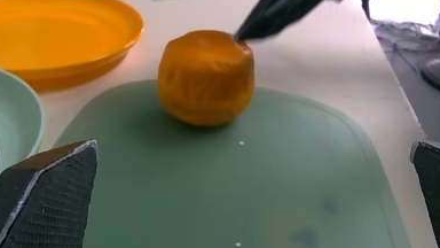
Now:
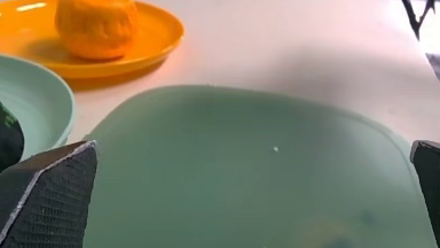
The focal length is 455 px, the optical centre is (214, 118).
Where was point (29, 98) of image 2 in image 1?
out of view
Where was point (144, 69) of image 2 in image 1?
[107, 66]
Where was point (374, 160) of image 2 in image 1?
[332, 147]
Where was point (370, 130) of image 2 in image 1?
[328, 117]
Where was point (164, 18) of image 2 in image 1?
[122, 11]
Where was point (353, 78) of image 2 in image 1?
[309, 64]
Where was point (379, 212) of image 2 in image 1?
[339, 198]
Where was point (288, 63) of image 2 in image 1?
hidden
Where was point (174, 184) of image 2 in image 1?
[148, 184]
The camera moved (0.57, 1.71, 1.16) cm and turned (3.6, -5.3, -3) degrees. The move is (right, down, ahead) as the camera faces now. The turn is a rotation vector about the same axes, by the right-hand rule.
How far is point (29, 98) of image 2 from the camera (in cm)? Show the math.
Same point in image 1: out of view, so can't triangulate
Estimated depth ≈ 30.8 cm
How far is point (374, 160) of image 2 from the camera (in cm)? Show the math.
Same point in image 1: (332, 147)
Lens distortion: small
Without the rotation = (332, 147) rotated by (-3.6, 5.3, 3) degrees = (377, 185)
Parallax in y = 185 − 160 = 25 px
Pixels from centre = 185 − 118 = 67 px
Depth = (focal length × move down − pixels from centre × move ahead) ÷ parallax = (455 × 1.71 − 67 × 1.16) ÷ 25 = (778.05 − 77.72) ÷ 25 = 700.33 ÷ 25 = 28.0 cm
